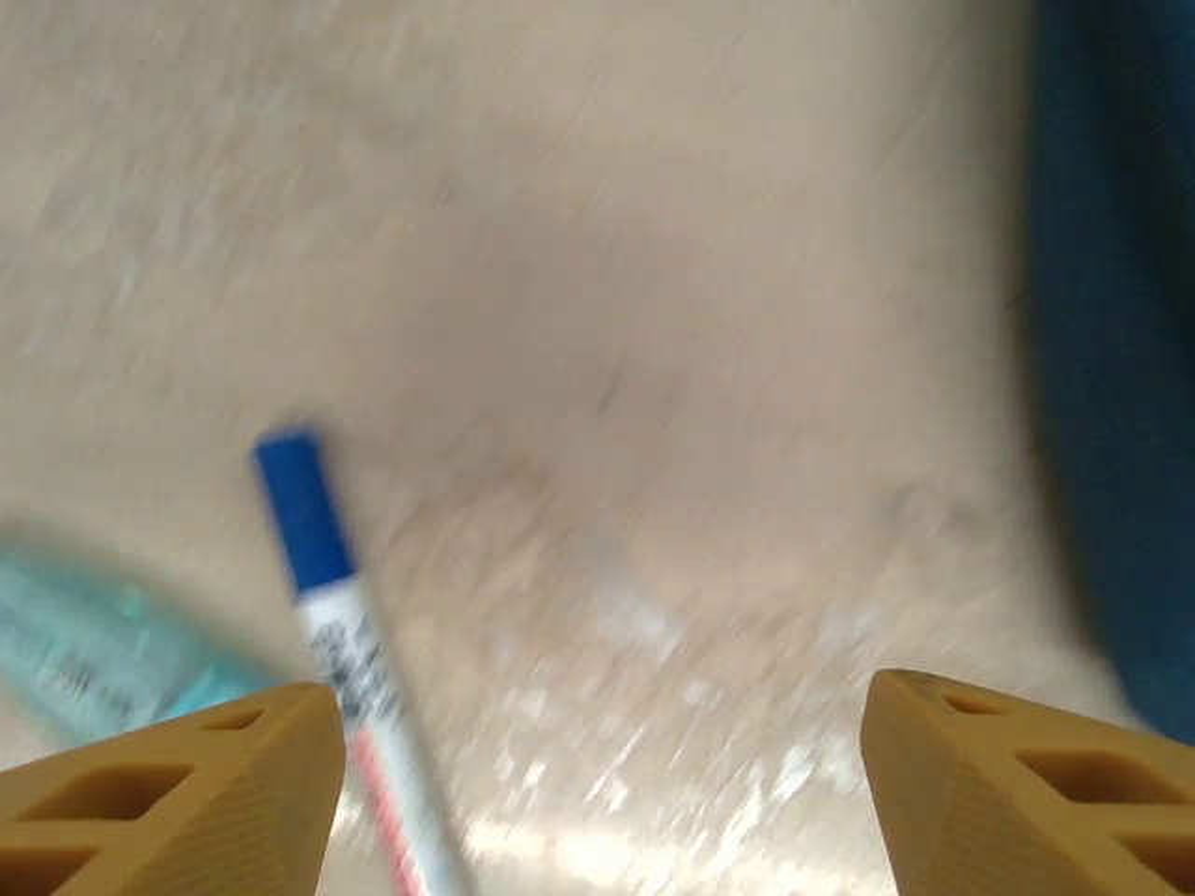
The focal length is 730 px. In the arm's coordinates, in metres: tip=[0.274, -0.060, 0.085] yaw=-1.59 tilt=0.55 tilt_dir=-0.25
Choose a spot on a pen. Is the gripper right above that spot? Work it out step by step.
Pen: pixel (337, 616)
Where the gripper would land: (561, 625)
Gap right in the image ≈ -0.047 m
Gap up in the image ≈ 0.004 m
Image right, in the arm's axes = (cos(yaw), sin(yaw)) = (cos(-1.59), sin(-1.59)) = (-0.019, -1.000)
Image up, in the arm's axes = (-sin(yaw), cos(yaw)) = (1.000, -0.019)
Move = gap right * image right + gap up * image up = -0.047 * (-0.019, -1.000) + 0.004 * (1.000, -0.019) = (0.005, 0.047) m
Goal = tip + move = (0.274, -0.060) + (0.005, 0.047) = (0.279, -0.013) m
Distance to move = sqrt(0.005^2 + 0.047^2) = 0.047 m
Lined up (within 0.02 m)? 0.047 >= 0.02, so no
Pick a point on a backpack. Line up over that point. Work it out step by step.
Backpack: pixel (1121, 374)
Where the gripper would land: (561, 625)
Gap right in the image ≈ 0.140 m
Gap up in the image ≈ 0.060 m
Image right, in the arm's axes = (cos(yaw), sin(yaw)) = (cos(-1.59), sin(-1.59)) = (-0.019, -1.000)
Image up, in the arm's axes = (-sin(yaw), cos(yaw)) = (1.000, -0.019)
Move = gap right * image right + gap up * image up = 0.140 * (-0.019, -1.000) + 0.060 * (1.000, -0.019) = (0.057, -0.141) m
Goal = tip + move = (0.274, -0.060) + (0.057, -0.141) = (0.331, -0.201) m
Distance to move = sqrt(0.057^2 + (-0.141)^2) = 0.152 m
Lined up already (within 0.02 m)? 0.152 >= 0.02, so no
